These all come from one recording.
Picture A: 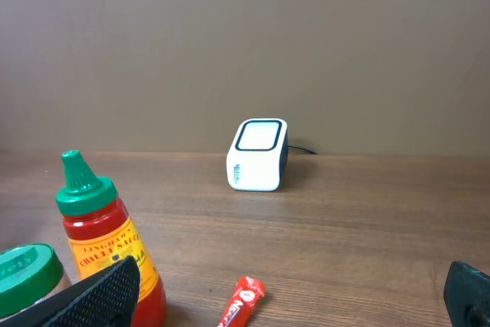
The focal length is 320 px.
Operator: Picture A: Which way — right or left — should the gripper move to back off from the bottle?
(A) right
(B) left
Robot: A
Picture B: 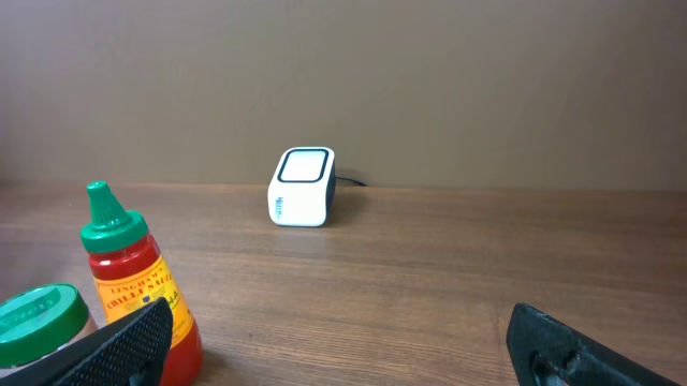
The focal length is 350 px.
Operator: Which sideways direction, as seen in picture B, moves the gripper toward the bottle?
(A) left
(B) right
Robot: A
